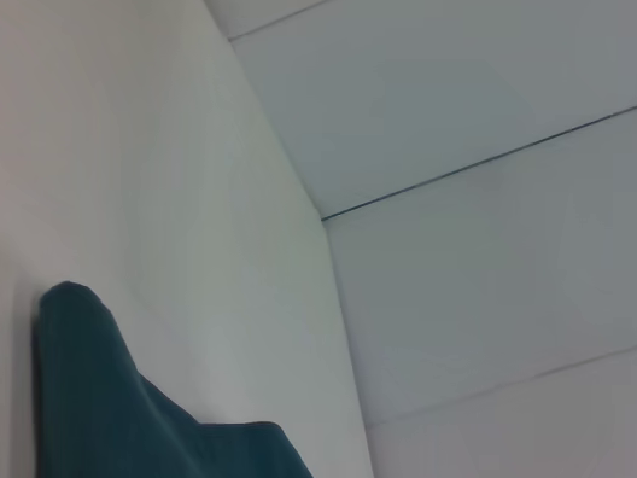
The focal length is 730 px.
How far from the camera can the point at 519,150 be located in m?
1.128

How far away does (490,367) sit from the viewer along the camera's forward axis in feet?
3.142

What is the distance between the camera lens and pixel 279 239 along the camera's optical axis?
2.777 feet

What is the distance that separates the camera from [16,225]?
1.081ft

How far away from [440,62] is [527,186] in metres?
0.234

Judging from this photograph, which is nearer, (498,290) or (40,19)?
(40,19)

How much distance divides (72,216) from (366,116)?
0.711 meters

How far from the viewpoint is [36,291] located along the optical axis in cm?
32.8

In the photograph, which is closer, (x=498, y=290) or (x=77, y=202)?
(x=77, y=202)

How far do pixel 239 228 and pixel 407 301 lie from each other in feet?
1.407

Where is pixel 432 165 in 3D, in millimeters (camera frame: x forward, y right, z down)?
(1134, 174, -112)

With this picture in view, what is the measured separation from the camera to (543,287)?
0.993 meters

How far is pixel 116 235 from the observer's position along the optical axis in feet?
1.404

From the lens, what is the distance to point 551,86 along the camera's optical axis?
1052 mm

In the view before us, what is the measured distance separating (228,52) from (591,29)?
0.479 meters

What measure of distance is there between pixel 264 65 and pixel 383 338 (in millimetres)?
409

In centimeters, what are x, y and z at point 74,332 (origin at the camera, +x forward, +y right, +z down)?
(30.8, -10.3, 4.0)

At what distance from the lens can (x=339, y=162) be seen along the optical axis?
1.107 m

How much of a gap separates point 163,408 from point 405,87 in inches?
28.15

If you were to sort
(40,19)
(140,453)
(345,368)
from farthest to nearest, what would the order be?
(345,368)
(40,19)
(140,453)

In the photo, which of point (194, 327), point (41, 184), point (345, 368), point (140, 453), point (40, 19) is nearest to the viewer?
point (140, 453)

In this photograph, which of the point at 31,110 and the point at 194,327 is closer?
the point at 31,110

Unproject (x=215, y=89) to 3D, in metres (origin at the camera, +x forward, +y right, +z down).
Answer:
(0.782, -0.110, -0.159)
